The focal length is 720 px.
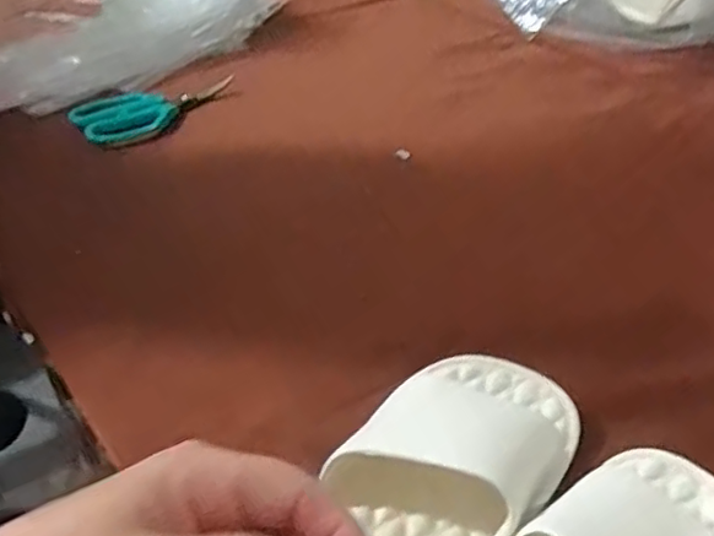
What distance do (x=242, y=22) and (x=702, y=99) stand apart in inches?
19.20

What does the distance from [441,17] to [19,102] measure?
1.505ft

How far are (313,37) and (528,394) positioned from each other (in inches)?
21.53

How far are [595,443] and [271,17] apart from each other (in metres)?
0.669

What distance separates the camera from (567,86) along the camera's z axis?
28.70 inches

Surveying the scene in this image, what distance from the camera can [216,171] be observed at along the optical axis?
0.649m

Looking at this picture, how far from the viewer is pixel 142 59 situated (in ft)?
2.530

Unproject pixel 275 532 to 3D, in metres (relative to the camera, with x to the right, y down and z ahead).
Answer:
(-0.026, 0.086, 0.229)

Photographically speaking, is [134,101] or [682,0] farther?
[682,0]

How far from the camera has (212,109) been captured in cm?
69.7

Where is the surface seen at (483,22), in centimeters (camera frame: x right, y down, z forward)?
(14.5, -27.7, 82.6)

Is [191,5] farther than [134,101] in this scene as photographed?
Yes

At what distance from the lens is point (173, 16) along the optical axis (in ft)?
2.635

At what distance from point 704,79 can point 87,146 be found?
1.976ft

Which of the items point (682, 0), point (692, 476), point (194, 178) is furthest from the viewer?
point (682, 0)

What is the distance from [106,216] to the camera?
0.631m

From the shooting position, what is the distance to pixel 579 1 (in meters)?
0.876

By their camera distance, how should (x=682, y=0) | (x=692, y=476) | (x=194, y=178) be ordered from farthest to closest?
(x=682, y=0), (x=194, y=178), (x=692, y=476)

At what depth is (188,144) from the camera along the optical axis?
0.663 metres

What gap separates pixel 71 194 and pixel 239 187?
0.145 metres

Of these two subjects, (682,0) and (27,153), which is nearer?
(27,153)

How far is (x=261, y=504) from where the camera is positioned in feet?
0.758

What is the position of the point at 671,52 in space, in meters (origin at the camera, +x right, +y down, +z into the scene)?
(0.341, -0.232, 0.775)
